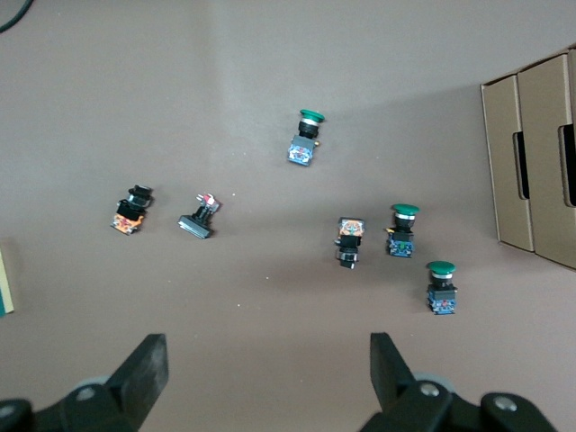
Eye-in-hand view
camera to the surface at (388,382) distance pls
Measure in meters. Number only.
0.120
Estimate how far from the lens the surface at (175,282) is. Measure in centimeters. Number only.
57.7
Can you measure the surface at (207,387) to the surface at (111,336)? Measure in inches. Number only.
7.4
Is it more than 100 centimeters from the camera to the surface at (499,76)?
No.
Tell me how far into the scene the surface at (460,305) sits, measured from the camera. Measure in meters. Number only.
0.563
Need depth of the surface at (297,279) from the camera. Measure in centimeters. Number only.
56.8
